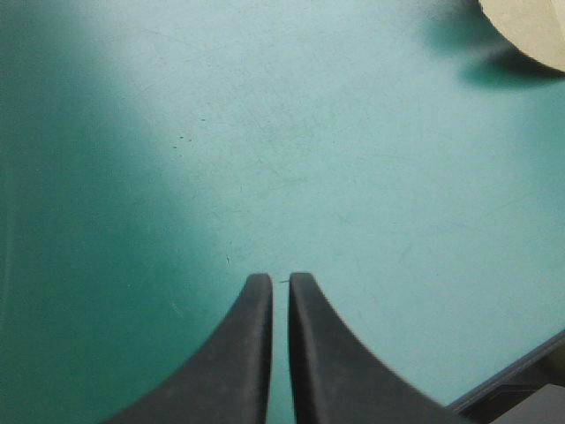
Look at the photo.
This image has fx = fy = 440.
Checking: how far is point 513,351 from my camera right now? 11.5 inches.
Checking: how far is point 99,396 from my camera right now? 12.3 inches.
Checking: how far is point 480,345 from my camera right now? 11.7 inches.
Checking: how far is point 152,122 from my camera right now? 18.0 inches.
